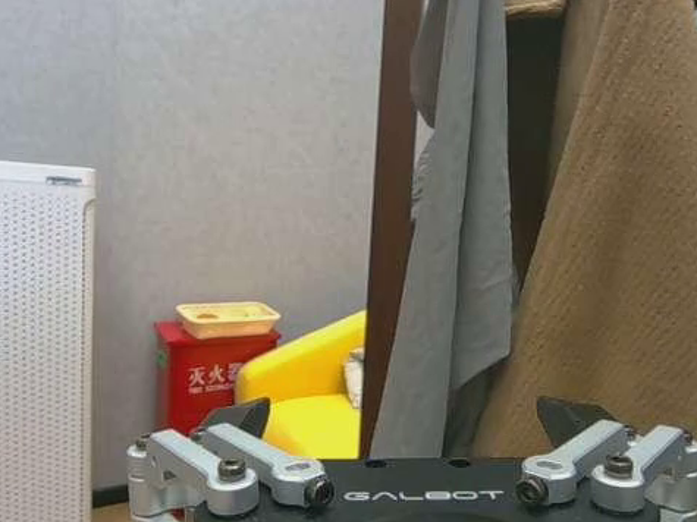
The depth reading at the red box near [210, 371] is 5.7ft.
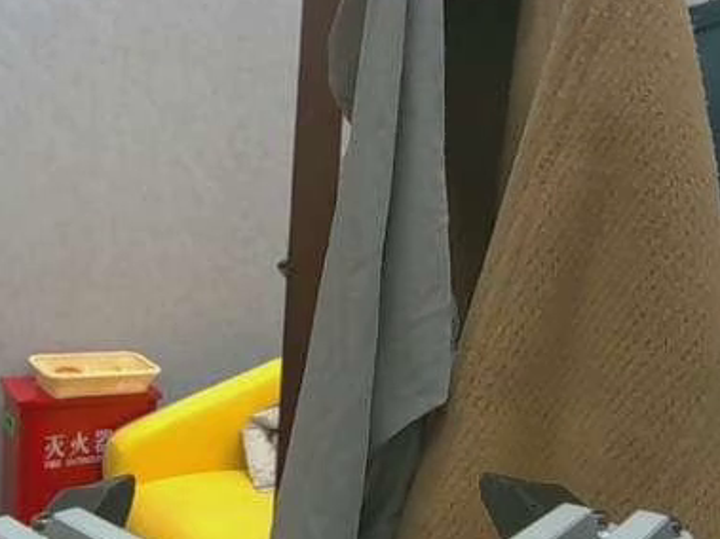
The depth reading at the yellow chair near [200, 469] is 5.4ft.
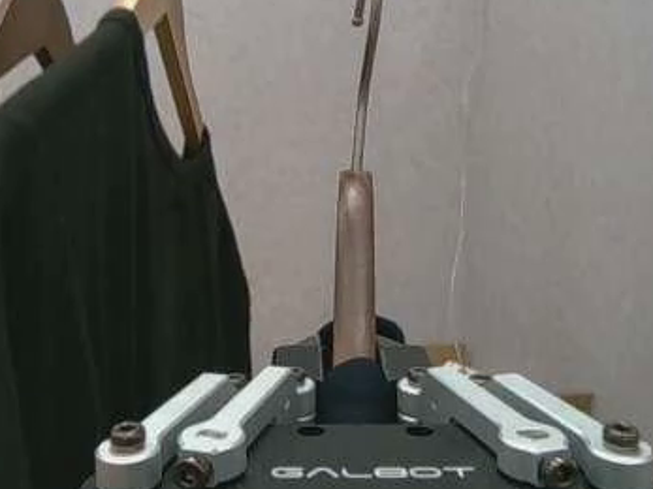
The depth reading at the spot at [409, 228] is 5.2ft.
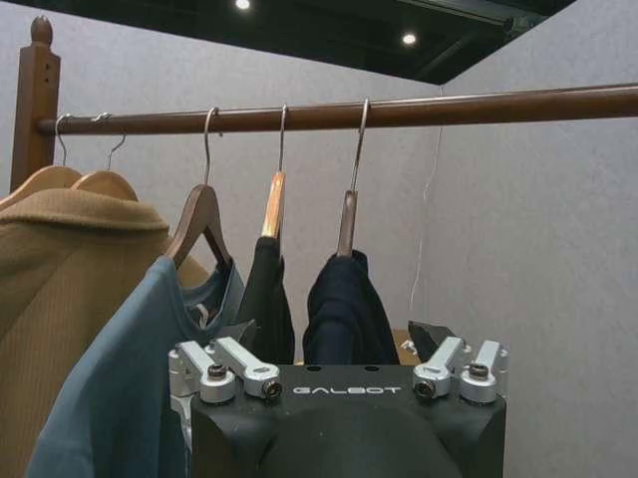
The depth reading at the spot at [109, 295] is 1.5ft.
